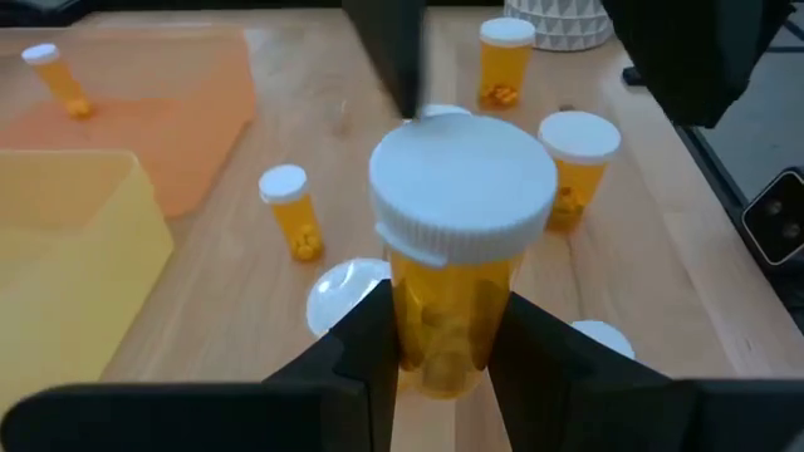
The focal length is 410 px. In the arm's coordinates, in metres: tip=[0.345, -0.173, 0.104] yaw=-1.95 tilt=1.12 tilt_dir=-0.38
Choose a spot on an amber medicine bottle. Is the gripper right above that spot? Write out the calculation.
Amber medicine bottle: pixel (455, 251)
Where the gripper would land: (443, 300)
Gap right in the picture: about -0.004 m
Gap up in the picture: about -0.026 m, ignoring height (the point only appears above the landing spot because of the viewpoint)
Picture right, in the arm's axes = (cos(yaw), sin(yaw)) = (cos(-1.95), sin(-1.95)) = (-0.370, -0.929)
Picture up, in the arm's axes = (-sin(yaw), cos(yaw)) = (0.929, -0.370)
Move = gap right * picture right + gap up * picture up = -0.004 * (-0.370, -0.929) + (-0.026) * (0.929, -0.370) = (-0.023, 0.013) m
New position = tip + move = (0.345, -0.173) + (-0.023, 0.013) = (0.322, -0.160) m
Distance to move = sqrt((-0.023)^2 + 0.013^2) = 0.026 m
Lined up (within 0.02 m)? 0.026 >= 0.02, so no
